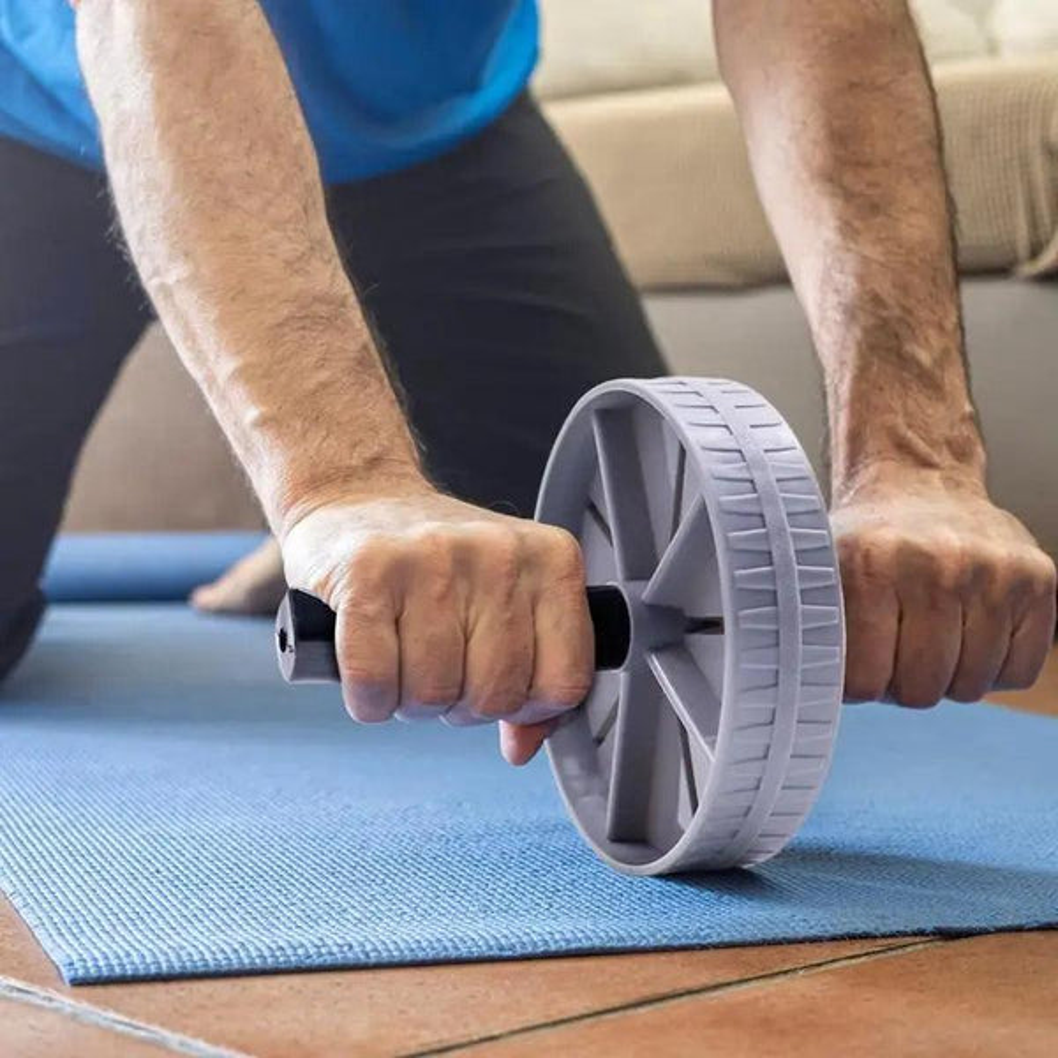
The handle grip seen at (321,623) — real length?
121 millimeters

What would you say the width of the handle grip seen at (321,623) is?
27 millimeters

Could you tell me the width of the ab wheel roller?
174 millimeters

Give me the range from the camera to the ab wheel roller.
1038 millimeters

What depth does the camera see the handle grip seen at (321,623) at?
966 millimeters

